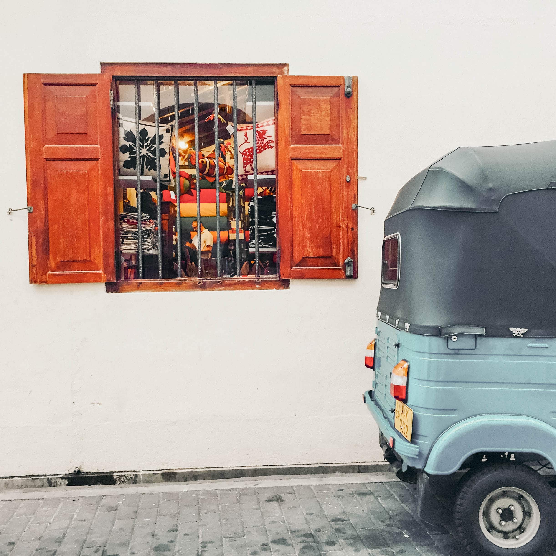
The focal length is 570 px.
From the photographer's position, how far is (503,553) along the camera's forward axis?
10.8 ft

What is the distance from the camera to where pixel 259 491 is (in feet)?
14.9

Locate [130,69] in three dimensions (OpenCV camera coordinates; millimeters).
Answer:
(-1228, -1729, 4711)

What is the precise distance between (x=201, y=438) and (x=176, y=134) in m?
2.63

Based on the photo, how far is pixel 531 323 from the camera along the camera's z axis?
3256 millimetres

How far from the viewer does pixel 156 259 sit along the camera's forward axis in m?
4.96

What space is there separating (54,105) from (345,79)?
7.91 feet

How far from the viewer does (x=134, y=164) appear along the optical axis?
16.2 ft

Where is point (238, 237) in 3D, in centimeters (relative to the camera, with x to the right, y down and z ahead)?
(-35, -36, 504)

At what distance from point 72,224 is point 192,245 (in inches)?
39.7

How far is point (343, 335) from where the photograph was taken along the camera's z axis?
4926 mm

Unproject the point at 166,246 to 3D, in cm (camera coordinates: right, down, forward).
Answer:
(-98, -28, 502)

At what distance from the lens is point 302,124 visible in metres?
4.83

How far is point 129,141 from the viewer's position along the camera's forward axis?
4.91 meters

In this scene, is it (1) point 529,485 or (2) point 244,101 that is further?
(2) point 244,101

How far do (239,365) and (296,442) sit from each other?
830 millimetres

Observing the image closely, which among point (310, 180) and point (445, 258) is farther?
point (310, 180)

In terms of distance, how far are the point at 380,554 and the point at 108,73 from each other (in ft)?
13.6

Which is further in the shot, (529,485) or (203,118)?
(203,118)

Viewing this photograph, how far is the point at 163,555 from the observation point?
11.7 ft

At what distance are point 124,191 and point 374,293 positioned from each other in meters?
2.35
